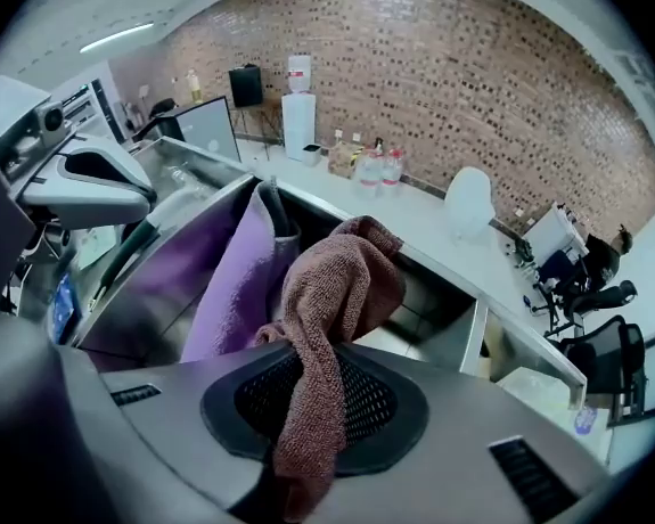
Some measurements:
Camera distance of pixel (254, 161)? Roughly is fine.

approx. 2.59m

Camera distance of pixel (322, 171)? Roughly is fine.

approx. 2.49m

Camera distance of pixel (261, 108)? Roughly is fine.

approx. 2.18m

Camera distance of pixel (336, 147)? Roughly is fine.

approx. 2.22m

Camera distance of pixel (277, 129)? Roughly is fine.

approx. 2.63m

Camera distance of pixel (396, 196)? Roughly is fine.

approx. 2.31m

